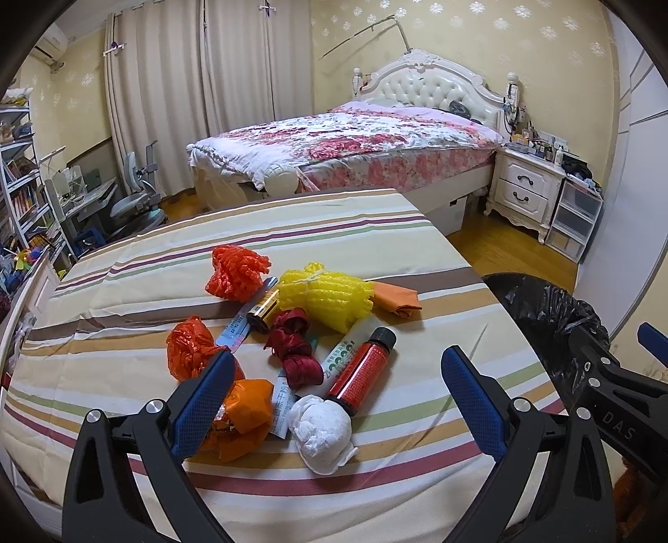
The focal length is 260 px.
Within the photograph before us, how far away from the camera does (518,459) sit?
41 millimetres

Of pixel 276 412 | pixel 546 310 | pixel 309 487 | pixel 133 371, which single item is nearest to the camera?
pixel 309 487

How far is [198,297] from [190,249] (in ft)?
0.41

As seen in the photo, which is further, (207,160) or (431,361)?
(207,160)

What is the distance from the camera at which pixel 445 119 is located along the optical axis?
1461mm

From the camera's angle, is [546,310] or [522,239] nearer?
[546,310]

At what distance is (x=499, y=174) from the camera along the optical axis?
57.04 inches

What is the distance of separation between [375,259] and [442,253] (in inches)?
3.35

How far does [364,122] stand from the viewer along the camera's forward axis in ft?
4.69

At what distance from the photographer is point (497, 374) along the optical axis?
0.17 metres

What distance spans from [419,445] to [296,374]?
0.317ft

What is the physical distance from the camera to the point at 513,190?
1413 mm

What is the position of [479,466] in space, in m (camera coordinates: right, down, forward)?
(0.095, 0.124, 0.118)

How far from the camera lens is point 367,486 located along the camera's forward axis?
0.12 m

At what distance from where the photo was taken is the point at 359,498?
0.11 meters

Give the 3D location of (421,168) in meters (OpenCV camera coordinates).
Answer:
(0.368, -0.488, 1.005)

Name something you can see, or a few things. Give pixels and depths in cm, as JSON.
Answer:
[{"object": "orange folded paper", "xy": [396, 299], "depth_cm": 21.7}, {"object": "red bag", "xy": [190, 347], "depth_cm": 16.3}, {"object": "battery", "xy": [263, 309], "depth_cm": 21.3}, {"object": "striped table", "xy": [125, 284], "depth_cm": 29.0}, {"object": "white paper wad", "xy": [321, 432], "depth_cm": 12.0}]

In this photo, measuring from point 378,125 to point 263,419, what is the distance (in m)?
1.57
